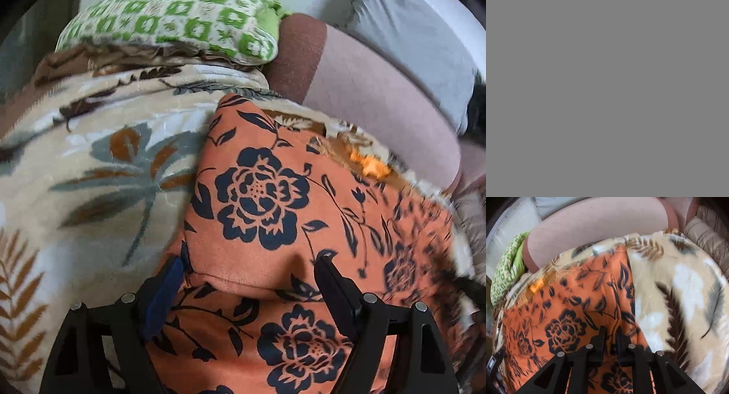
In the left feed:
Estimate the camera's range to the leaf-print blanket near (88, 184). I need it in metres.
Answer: About 0.130 metres
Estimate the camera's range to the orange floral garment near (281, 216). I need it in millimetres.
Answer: About 137 millimetres
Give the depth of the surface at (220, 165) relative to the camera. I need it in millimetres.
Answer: About 145 millimetres
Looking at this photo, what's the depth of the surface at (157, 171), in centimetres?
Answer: About 15.9 centimetres
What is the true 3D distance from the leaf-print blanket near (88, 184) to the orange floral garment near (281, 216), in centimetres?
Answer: About 16.1 centimetres
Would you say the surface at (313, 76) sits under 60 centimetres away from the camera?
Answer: Yes
